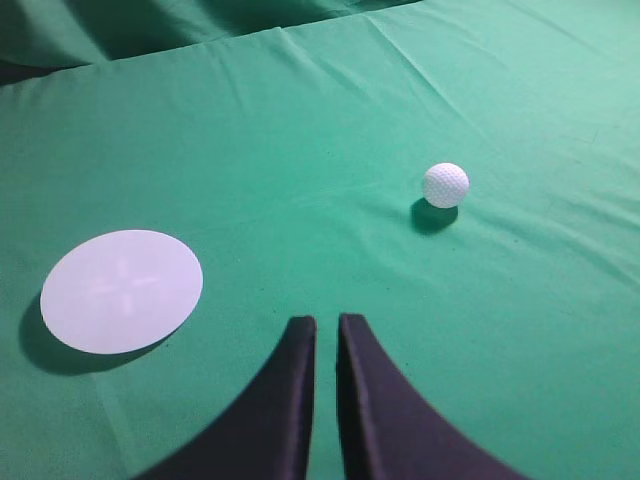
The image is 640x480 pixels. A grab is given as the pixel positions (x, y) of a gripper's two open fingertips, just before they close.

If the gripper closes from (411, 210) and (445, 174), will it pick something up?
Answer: Yes

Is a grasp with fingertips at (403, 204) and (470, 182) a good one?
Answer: Yes

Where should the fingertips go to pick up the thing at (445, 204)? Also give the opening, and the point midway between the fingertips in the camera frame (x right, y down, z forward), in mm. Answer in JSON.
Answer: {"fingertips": [[398, 190], [488, 196]], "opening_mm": 79, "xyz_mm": [111, -27, 445]}

